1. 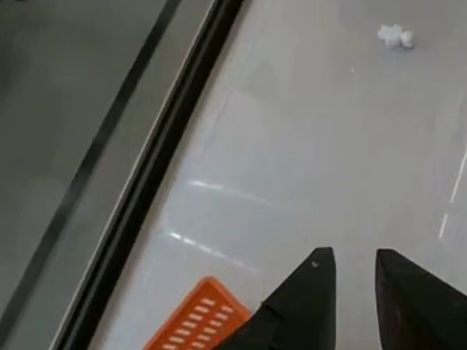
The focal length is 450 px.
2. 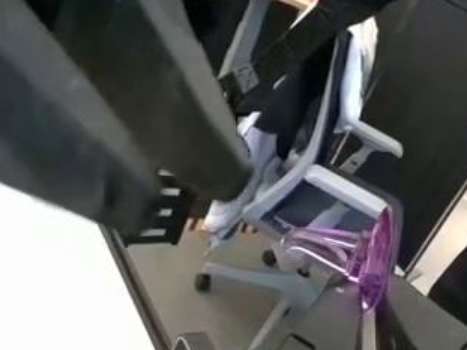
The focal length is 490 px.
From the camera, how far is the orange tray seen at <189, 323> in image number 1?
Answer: 33.4 cm
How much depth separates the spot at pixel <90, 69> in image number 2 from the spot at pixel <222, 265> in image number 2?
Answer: 185.3 cm
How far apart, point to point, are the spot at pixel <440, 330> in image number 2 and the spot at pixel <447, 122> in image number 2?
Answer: 212.4 cm
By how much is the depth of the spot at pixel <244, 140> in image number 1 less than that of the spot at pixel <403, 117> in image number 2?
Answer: 169.2 cm
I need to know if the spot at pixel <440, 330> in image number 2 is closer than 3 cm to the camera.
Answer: no
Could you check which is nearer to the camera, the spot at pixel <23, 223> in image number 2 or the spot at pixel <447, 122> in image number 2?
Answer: the spot at pixel <23, 223> in image number 2
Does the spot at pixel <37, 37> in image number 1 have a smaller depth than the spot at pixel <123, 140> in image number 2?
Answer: no
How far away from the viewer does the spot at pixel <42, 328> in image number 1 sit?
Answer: 160.4 cm
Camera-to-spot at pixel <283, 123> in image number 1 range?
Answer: 41.5 cm
